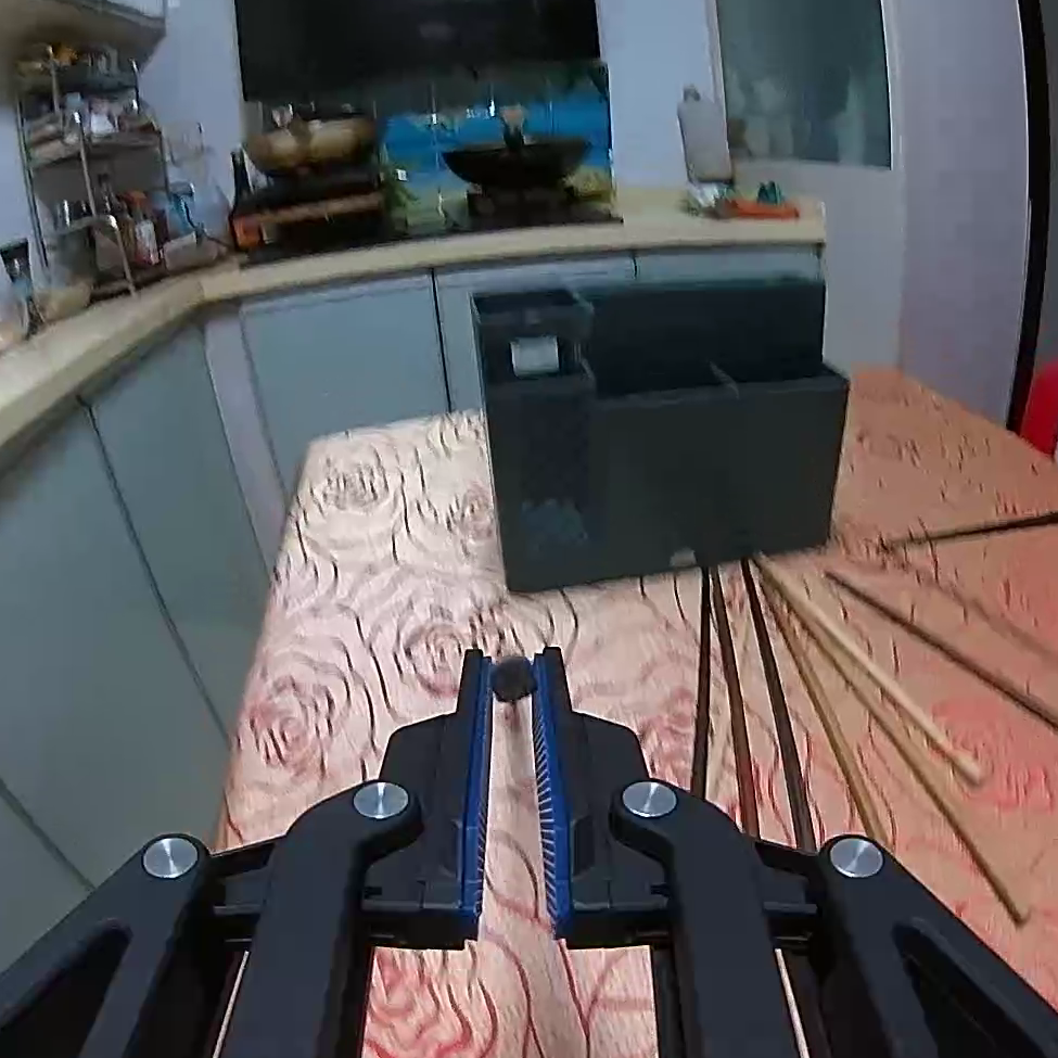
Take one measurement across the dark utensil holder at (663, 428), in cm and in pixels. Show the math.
Real size ≈ 16.4 cm
Edge pixels: (653, 287), (685, 566)
Apparent size = √((685 − 653)² + (566 − 287)²) = 281 px
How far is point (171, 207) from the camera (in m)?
1.377
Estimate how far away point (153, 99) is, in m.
1.345
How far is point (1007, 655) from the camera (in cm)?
28.9
